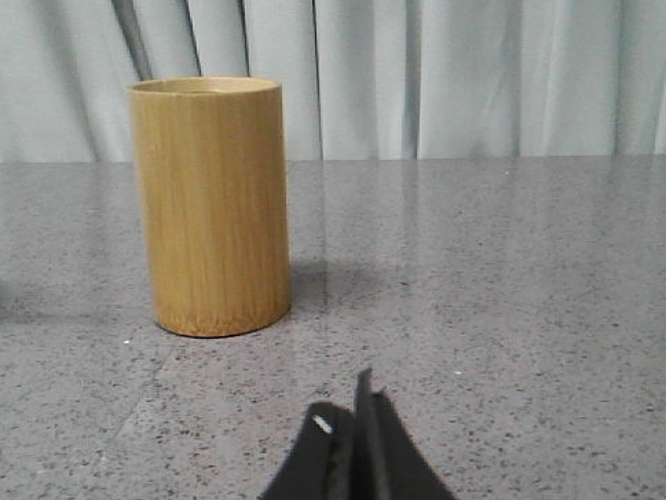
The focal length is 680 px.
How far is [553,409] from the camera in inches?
11.63

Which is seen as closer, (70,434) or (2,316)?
(70,434)

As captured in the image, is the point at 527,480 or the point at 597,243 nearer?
the point at 527,480

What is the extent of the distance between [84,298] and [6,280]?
2.90 inches

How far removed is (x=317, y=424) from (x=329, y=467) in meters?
0.01

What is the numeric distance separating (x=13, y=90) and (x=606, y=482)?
74.5 centimetres

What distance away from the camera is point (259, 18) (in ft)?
2.38

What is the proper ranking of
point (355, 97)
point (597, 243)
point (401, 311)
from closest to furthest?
point (401, 311) → point (597, 243) → point (355, 97)

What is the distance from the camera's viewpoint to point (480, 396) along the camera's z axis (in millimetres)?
307

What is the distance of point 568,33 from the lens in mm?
690

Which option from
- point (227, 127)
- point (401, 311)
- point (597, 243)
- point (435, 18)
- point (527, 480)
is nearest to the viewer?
point (527, 480)

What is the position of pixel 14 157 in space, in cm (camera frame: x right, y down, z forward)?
(-37.3, -10.8, 80.6)

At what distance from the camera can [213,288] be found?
359 millimetres

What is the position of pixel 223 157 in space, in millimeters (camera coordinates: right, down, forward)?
(-54, -45, 336)

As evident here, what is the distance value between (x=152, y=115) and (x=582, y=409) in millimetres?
240

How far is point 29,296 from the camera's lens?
0.43 metres

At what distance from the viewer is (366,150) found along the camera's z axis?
0.77 meters

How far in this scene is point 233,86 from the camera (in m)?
0.39

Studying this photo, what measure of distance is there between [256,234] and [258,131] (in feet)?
0.18

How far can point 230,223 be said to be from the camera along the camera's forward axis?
34.9cm

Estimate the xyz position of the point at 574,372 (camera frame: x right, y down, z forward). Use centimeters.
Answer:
(11.6, 5.9, 32.5)

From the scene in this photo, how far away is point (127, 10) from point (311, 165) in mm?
254

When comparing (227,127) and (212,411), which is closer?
(212,411)
